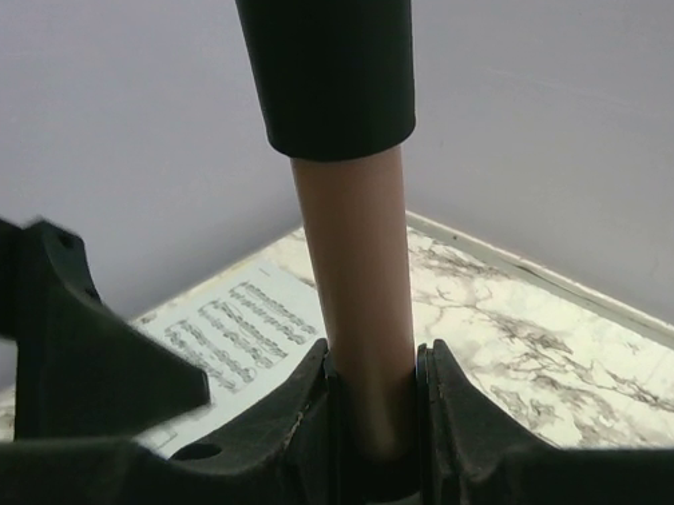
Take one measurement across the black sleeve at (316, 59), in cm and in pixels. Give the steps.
Real size ≈ 2.3 cm
Opposite edges: (250, 62), (410, 56)
Size in pixels = √((410 - 250)² + (62 - 56)²) = 160 px
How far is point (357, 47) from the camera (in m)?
0.07
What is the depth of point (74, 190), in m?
0.59
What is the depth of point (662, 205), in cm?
52.7
